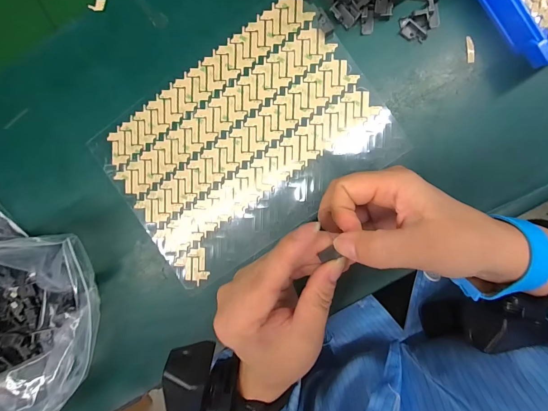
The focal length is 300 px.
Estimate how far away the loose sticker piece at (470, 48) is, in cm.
25.2
